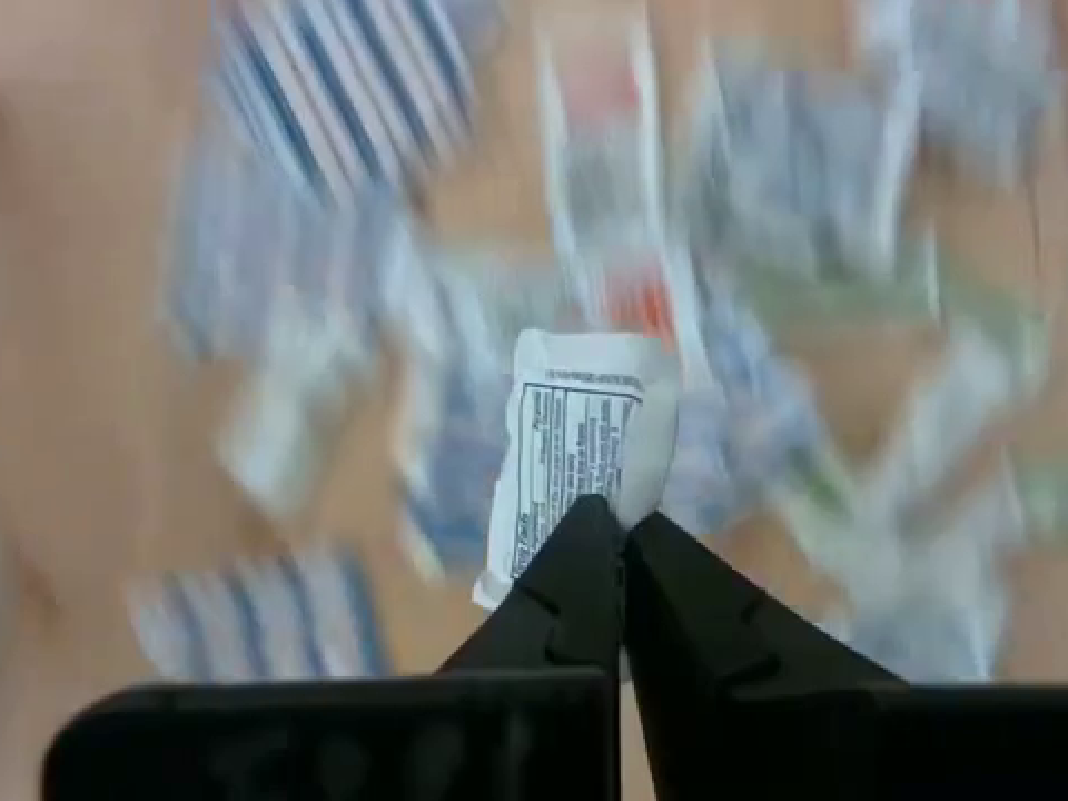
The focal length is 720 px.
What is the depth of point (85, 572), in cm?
20.1
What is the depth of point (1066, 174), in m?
0.20
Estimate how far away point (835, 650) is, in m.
0.06
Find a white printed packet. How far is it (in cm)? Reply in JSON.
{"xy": [590, 43], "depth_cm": 20.6}
